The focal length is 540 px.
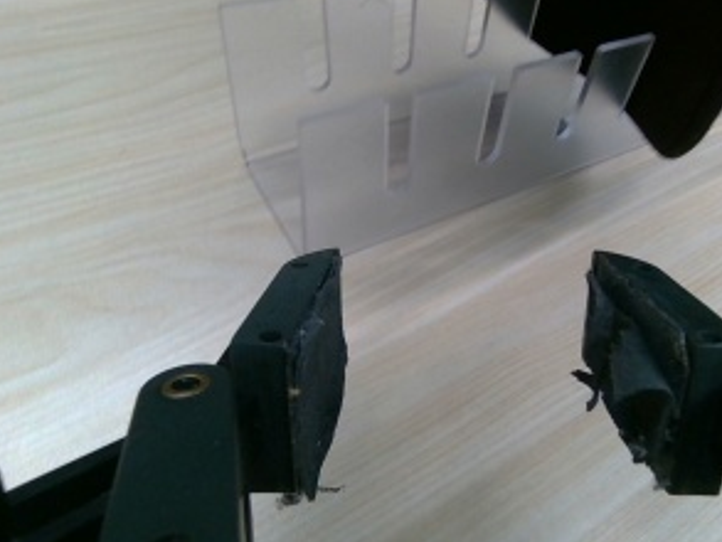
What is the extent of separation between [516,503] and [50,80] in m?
0.269

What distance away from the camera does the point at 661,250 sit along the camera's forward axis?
217 mm

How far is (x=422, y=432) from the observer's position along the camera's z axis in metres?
0.167

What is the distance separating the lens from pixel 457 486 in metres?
0.158

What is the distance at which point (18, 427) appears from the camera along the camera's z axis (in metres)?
0.165

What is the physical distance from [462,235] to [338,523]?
0.118m

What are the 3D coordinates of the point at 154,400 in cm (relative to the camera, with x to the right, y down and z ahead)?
(-2.6, 1.6, 7.0)

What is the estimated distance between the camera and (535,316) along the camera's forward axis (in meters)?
0.195

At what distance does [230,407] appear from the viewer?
0.222 feet

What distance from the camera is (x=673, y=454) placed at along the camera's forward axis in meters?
0.071

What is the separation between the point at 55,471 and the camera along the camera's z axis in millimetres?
69

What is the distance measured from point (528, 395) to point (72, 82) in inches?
9.70

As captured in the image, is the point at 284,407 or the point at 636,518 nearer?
the point at 284,407

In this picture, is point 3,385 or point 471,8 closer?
point 3,385

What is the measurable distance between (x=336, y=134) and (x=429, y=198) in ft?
0.195

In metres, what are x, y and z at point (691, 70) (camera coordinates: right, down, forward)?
(0.116, -0.071, 0.175)

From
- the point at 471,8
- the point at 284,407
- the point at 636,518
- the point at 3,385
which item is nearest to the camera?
the point at 284,407

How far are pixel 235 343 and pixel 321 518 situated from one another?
3.84 inches

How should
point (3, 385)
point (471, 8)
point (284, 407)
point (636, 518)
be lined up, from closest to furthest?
point (284, 407) → point (636, 518) → point (3, 385) → point (471, 8)

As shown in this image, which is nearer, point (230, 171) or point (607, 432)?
point (607, 432)

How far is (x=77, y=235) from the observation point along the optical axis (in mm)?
209

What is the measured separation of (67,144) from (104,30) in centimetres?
8.9

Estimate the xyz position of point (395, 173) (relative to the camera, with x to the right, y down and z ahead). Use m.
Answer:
(0.013, -0.034, 0.189)
